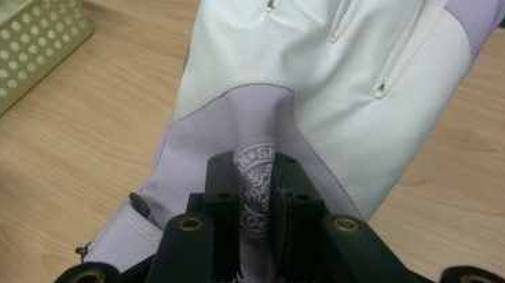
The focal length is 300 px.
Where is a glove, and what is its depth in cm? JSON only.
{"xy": [321, 78], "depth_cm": 11.4}
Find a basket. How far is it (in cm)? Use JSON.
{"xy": [2, 40], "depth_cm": 32.0}
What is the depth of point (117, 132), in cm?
32.7
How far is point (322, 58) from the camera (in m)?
0.11
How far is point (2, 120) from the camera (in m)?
0.35
